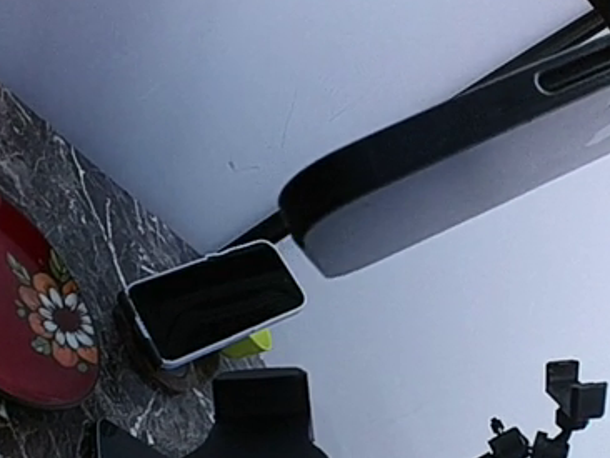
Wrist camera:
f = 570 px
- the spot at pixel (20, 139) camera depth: 18.5 inches
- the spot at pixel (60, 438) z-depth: 11.2 inches
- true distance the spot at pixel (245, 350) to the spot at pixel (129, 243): 6.6 inches
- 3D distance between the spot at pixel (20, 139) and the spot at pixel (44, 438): 11.9 inches
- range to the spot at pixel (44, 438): 10.7 inches
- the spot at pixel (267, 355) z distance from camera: 31.5 inches
